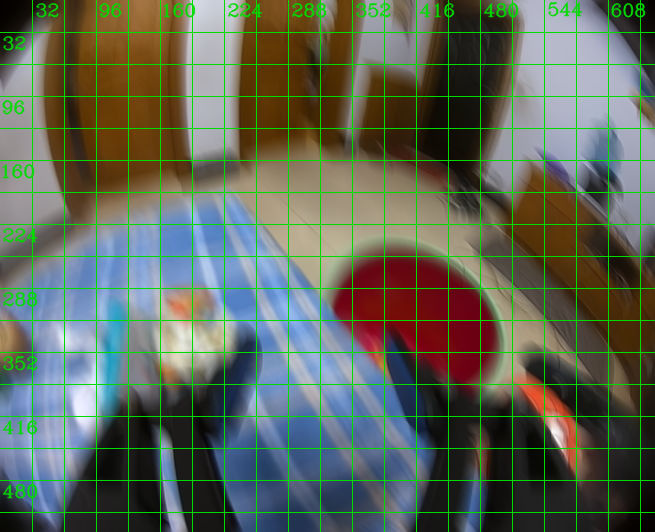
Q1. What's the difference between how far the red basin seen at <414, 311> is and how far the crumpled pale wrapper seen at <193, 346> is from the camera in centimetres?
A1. Around 27.4 centimeters deeper.

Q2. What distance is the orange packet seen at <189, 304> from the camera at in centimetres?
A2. Its depth is about 21.5 centimeters.

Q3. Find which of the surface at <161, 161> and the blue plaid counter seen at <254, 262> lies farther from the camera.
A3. The surface at <161, 161> is deeper.

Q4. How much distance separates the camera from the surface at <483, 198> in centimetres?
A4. It's 200.6 centimeters away.

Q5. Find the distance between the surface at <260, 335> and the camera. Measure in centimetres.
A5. 22.4 centimeters, roughly.

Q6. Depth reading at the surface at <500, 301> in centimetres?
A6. That's 104.5 centimeters.

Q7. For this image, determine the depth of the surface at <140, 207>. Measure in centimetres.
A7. About 130.1 centimeters from the camera.

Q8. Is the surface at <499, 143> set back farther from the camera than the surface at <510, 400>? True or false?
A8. true

